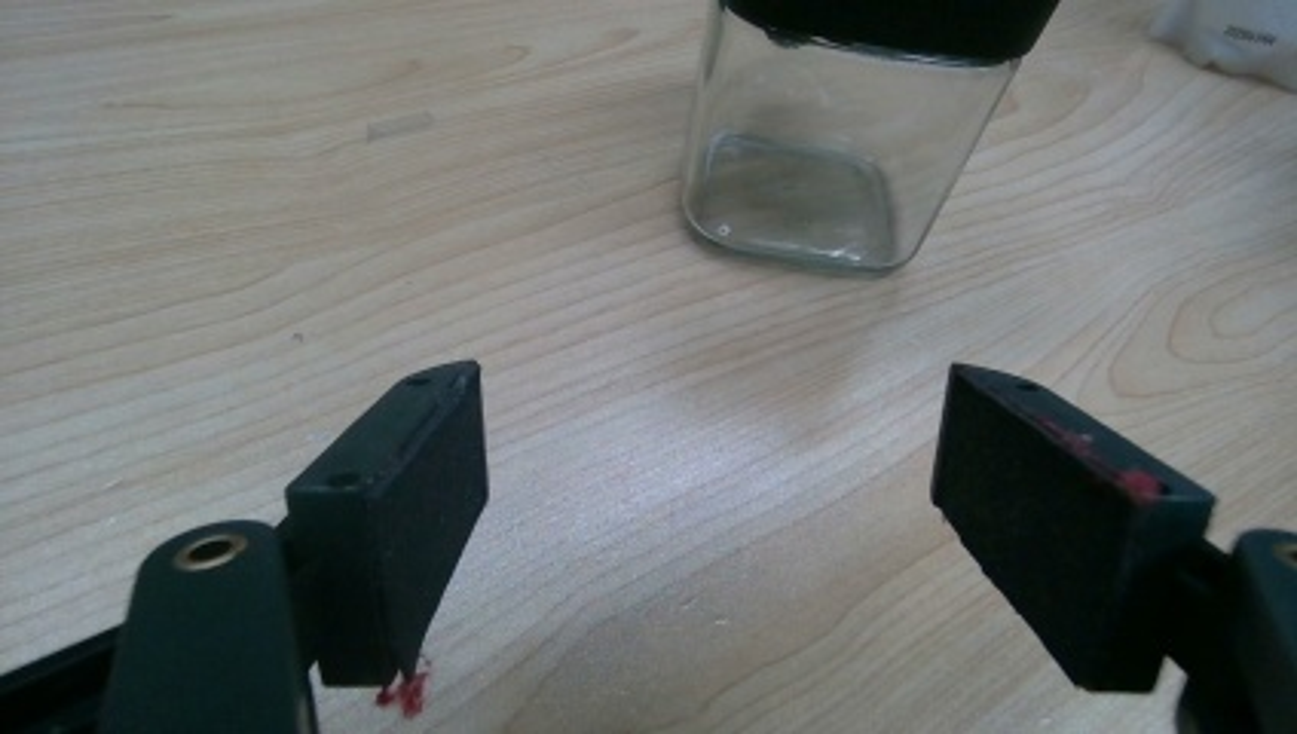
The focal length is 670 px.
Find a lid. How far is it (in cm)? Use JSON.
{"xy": [971, 29], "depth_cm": 14.3}
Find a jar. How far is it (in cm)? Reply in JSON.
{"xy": [848, 84], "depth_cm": 15.5}
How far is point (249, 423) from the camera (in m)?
0.14
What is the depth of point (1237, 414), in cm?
17.9
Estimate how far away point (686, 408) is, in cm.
16.0
